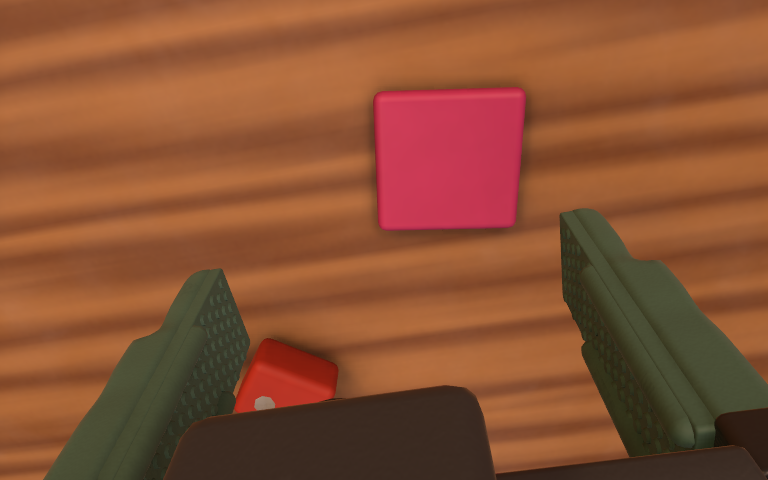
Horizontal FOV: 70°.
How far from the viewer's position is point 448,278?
0.364m

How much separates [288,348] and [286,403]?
0.122ft

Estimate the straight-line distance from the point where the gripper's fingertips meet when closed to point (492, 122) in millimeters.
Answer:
177

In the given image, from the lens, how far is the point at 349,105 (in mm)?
314

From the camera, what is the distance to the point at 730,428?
7.8cm

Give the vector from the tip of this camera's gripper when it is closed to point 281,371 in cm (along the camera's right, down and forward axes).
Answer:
(-7.1, 7.6, 20.4)

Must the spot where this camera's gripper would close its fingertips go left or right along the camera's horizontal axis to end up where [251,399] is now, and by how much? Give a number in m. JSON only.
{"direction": "left", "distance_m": 0.093}

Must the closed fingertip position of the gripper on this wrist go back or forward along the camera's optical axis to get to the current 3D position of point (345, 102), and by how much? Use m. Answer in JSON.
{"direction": "forward", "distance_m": 0.155}

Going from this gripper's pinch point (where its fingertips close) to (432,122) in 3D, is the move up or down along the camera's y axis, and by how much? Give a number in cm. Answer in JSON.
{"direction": "up", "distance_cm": 7.8}

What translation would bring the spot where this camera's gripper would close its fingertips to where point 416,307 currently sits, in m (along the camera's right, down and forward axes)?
(0.019, 0.035, 0.217)

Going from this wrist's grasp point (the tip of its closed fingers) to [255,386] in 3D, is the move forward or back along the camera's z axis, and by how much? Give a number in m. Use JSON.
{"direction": "forward", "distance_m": 0.206}

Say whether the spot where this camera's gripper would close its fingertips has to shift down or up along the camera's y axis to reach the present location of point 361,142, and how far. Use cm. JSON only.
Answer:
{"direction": "up", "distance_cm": 7.0}

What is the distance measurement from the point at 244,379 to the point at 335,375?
0.207 feet

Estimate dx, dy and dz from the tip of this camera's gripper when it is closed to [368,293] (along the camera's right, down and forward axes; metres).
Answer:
(-0.014, 0.024, 0.212)

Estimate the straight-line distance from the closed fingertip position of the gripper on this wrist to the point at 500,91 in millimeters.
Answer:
181

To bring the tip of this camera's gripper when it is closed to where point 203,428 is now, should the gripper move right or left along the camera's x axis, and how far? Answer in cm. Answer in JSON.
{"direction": "left", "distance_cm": 2.1}

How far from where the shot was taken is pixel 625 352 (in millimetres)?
100

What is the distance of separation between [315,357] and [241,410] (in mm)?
61

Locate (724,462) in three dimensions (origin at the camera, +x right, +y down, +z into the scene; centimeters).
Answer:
(4.1, 2.7, 6.5)

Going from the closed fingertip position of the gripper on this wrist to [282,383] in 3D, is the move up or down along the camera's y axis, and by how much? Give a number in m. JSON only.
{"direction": "down", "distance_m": 0.084}
